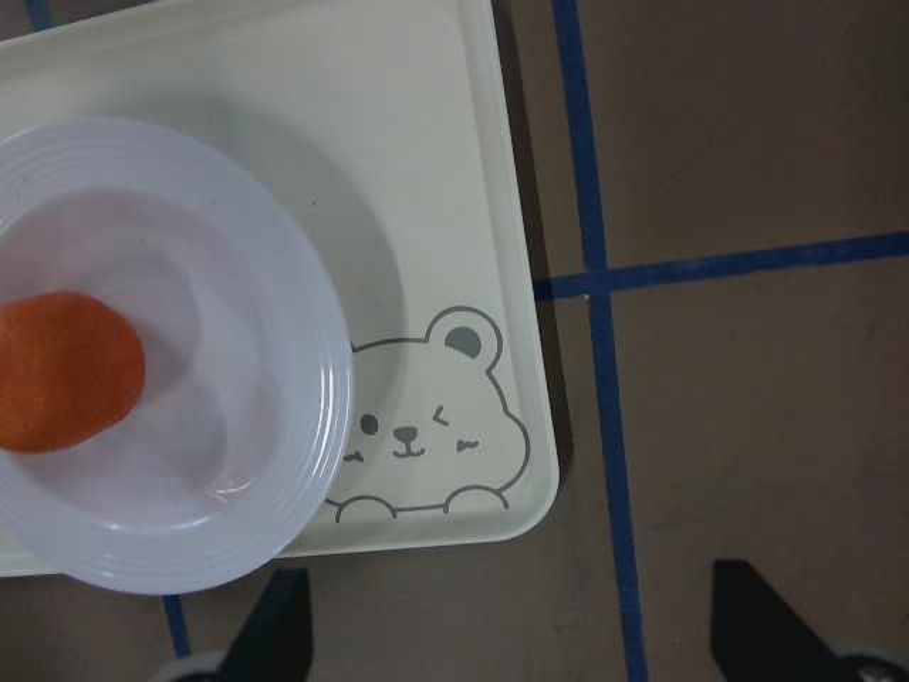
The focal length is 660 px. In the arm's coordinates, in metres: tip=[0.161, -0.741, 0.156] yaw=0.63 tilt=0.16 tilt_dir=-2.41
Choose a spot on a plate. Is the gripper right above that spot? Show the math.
Plate: pixel (240, 425)
Going straight down, the gripper lands at: (536, 430)
Error right in the image ≈ -0.147 m
Error up in the image ≈ 0.000 m
Image right, in the arm's axes = (cos(yaw), sin(yaw)) = (cos(0.63), sin(0.63)) = (0.808, 0.589)
Image up, in the arm's axes = (-sin(yaw), cos(yaw)) = (-0.589, 0.808)
Move = error right · image right + error up · image up = -0.147 · (0.808, 0.589) + 0.000 · (-0.589, 0.808) = (-0.119, -0.087) m
Target = tip + move = (0.161, -0.741) + (-0.119, -0.087) = (0.042, -0.828) m
Length of the move = √((-0.119)² + (-0.087)²) = 0.147 m
Lined up (within 0.02 m)? 0.147 ≥ 0.02, so no
